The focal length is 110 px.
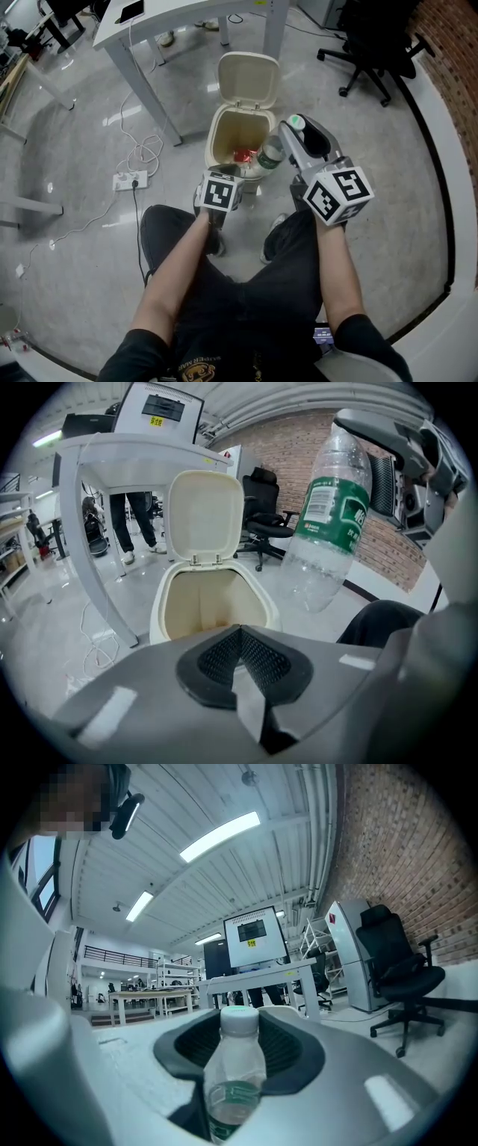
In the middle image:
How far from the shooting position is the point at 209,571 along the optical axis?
306mm

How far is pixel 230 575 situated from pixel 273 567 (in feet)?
3.473

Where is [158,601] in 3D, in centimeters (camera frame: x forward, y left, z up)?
(17.4, 14.0, -5.6)

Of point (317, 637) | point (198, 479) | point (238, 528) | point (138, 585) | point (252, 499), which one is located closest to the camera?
point (198, 479)

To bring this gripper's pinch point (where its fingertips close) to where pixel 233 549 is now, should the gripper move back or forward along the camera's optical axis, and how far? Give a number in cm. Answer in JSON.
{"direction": "forward", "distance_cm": 21.3}

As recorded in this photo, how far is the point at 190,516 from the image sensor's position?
0.254 meters

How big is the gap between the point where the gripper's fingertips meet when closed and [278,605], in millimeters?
748

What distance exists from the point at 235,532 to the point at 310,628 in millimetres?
752

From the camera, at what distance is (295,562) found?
0.093 metres

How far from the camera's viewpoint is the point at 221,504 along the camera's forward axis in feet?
0.879

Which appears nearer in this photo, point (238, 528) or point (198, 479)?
point (198, 479)

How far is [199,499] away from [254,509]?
44.18 inches

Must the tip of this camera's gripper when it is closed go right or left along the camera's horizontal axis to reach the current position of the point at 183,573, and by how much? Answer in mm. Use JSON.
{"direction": "left", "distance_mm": 147}

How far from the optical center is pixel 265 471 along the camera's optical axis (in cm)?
110.1

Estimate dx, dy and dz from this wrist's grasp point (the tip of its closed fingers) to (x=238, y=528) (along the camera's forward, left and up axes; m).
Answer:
(0.191, 0.004, 0.170)

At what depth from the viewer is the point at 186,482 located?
210 millimetres

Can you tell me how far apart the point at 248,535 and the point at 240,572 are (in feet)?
5.899

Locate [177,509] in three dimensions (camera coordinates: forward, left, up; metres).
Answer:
(0.235, 0.143, 0.147)

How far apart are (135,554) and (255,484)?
1.734m

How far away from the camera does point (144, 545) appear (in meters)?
1.419

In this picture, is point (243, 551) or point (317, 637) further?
point (243, 551)

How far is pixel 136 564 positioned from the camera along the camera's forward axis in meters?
0.946

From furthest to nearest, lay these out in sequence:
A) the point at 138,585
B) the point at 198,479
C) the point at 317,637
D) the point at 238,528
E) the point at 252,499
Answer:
the point at 252,499 > the point at 138,585 > the point at 317,637 > the point at 238,528 > the point at 198,479

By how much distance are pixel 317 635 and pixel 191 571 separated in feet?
2.645

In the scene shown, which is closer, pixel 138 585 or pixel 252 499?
pixel 138 585

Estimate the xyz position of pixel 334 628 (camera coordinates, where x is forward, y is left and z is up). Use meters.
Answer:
(0.609, -0.700, -0.422)

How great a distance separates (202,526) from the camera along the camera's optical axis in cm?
27.7
